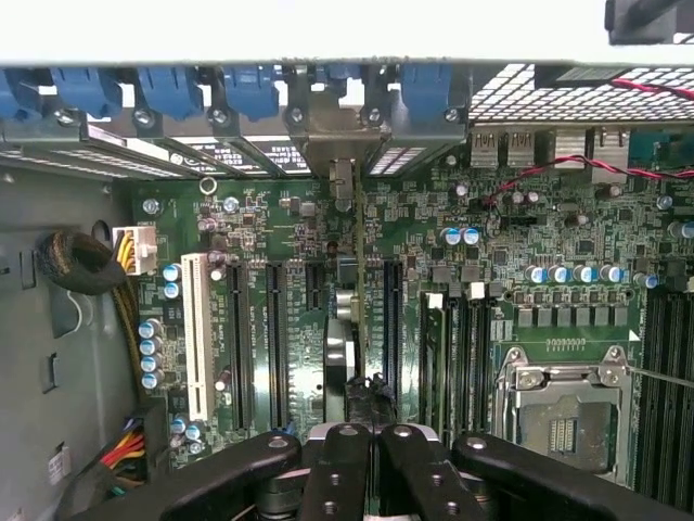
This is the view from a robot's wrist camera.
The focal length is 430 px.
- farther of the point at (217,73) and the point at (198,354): The point at (198,354).
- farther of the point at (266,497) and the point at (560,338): The point at (560,338).
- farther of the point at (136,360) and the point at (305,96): The point at (136,360).
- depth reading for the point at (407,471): 8.9 cm.
